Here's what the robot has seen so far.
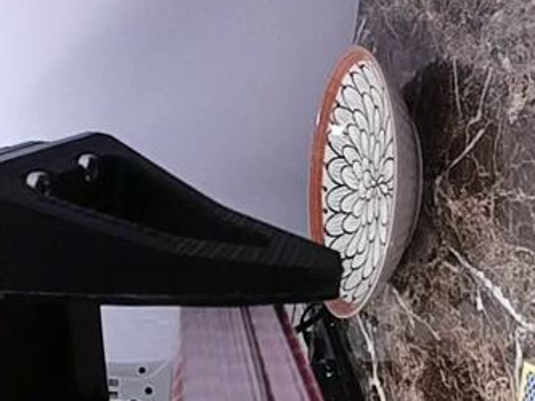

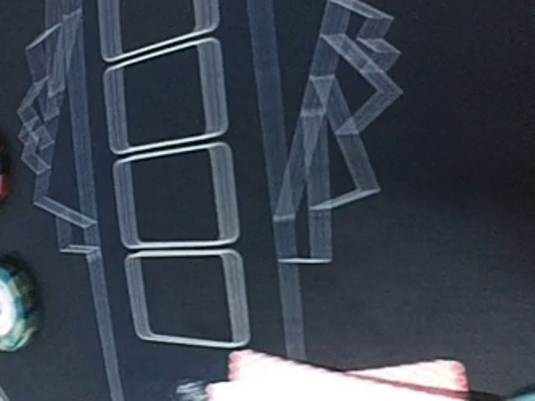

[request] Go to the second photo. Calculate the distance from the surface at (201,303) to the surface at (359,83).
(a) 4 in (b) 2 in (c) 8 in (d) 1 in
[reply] a
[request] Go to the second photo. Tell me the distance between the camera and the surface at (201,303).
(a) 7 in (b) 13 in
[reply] a
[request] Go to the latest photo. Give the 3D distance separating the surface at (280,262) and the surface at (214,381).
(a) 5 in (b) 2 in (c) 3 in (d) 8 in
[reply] b
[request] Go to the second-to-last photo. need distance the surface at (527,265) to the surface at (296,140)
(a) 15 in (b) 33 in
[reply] a
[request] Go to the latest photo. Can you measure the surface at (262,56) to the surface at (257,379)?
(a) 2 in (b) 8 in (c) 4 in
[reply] c
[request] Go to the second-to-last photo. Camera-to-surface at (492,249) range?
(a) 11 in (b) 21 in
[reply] a
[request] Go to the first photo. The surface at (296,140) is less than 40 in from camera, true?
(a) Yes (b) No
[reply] a
